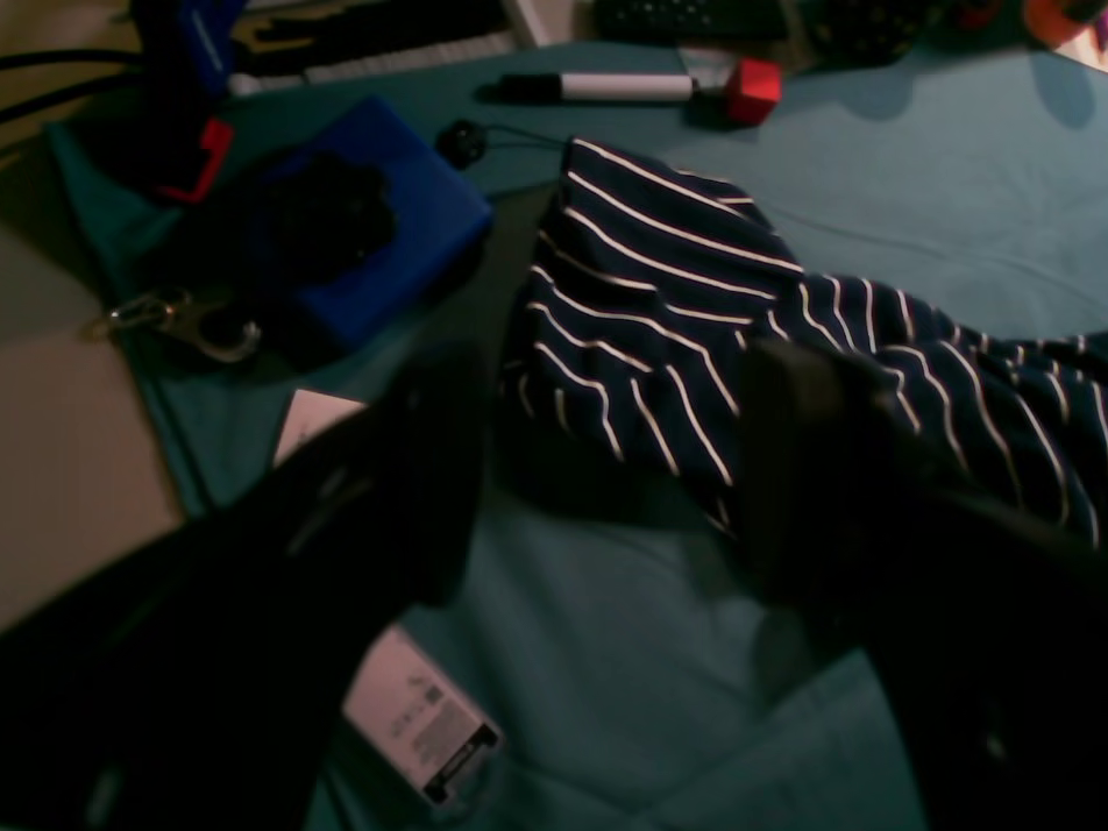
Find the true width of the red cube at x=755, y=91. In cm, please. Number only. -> 4.0
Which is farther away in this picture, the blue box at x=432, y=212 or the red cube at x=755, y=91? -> red cube
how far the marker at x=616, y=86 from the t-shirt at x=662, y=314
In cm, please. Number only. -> 17.5
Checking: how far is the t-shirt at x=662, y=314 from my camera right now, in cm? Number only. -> 38.3
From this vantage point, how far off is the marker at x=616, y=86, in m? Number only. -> 0.432
